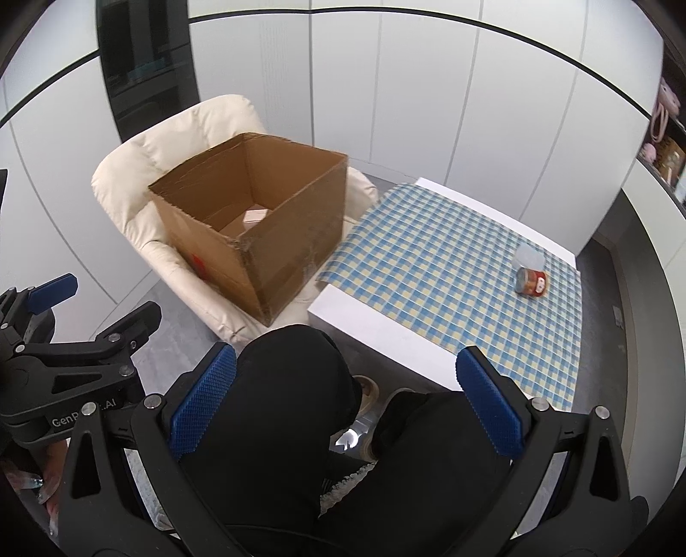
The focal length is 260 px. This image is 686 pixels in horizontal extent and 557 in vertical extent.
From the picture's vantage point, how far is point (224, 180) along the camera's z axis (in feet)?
1.844

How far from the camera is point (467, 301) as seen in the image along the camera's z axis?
464mm

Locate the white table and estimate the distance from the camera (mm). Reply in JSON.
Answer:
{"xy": [343, 313], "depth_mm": 446}

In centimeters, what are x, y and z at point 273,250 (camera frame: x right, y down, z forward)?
(-10.4, -3.1, 37.9)

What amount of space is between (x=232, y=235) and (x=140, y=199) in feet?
0.827

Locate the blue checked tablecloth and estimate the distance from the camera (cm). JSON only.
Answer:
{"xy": [437, 266], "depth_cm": 51.6}

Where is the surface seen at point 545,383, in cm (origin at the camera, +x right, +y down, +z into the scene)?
(36.8, 20.6, 34.9)

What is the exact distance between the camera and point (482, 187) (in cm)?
120.2

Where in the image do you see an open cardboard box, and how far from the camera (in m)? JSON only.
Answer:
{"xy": [275, 266], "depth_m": 0.400}

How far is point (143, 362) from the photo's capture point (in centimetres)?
77.3

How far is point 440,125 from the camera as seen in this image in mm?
1097

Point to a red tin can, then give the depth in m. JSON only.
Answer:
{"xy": [531, 282], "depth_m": 0.438}

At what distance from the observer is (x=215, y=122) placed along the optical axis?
573 millimetres

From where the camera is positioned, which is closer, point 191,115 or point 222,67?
point 191,115

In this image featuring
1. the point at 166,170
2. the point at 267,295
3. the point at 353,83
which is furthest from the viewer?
the point at 353,83

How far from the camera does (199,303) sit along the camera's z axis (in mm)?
356

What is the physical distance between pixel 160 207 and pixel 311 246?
0.977 feet

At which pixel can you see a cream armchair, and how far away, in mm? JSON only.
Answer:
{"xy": [142, 172], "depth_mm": 444}

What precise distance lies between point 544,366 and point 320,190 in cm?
52.1

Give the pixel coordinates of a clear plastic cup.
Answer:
[530,256]

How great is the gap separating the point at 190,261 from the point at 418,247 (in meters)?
0.485

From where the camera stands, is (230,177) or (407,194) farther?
(407,194)

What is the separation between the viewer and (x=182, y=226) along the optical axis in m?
0.375
